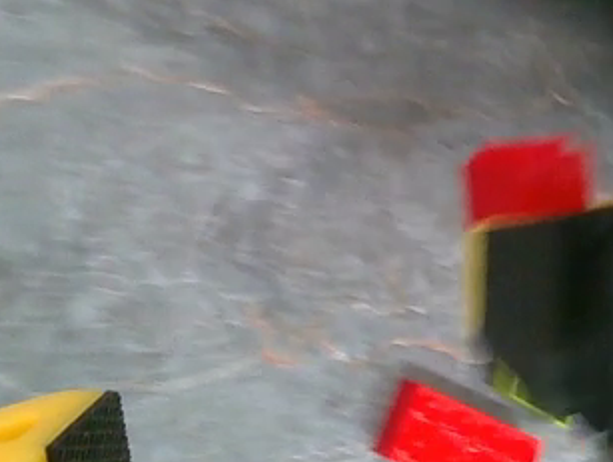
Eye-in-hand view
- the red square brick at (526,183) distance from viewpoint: 251 millimeters
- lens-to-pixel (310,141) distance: 328 millimeters
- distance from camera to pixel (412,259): 340 millimeters
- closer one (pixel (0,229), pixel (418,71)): Pixel (0,229)
